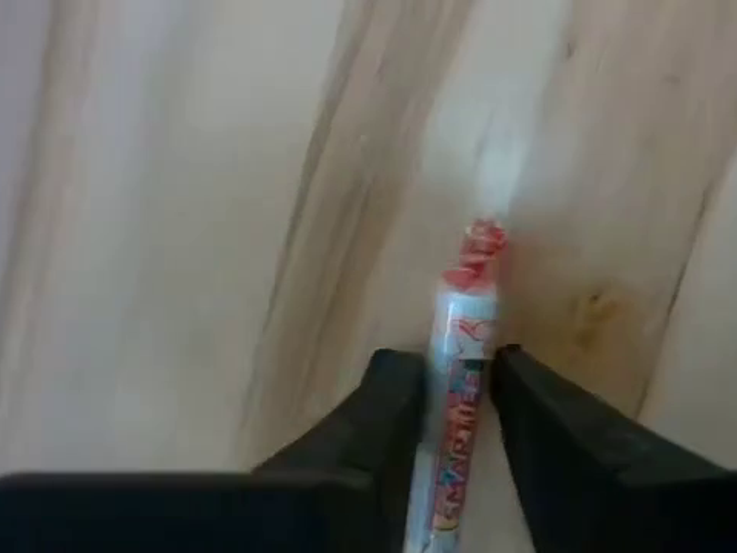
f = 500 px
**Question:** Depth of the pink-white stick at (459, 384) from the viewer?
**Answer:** Depth: 9.1 centimetres.

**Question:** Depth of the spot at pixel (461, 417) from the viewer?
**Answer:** Depth: 9.1 centimetres.

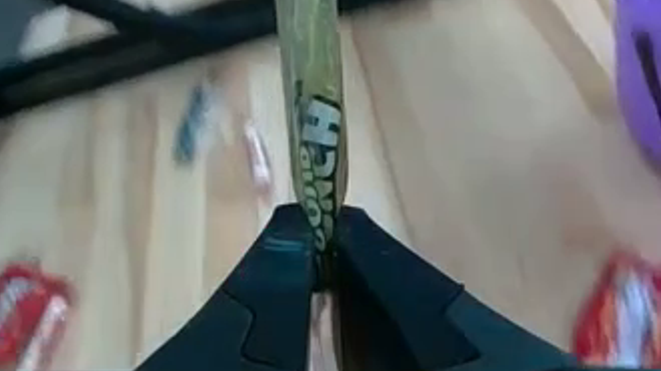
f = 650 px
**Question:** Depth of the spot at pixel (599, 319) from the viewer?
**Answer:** Depth: 36.0 centimetres.

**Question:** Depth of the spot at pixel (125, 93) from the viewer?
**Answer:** Depth: 62.6 centimetres.

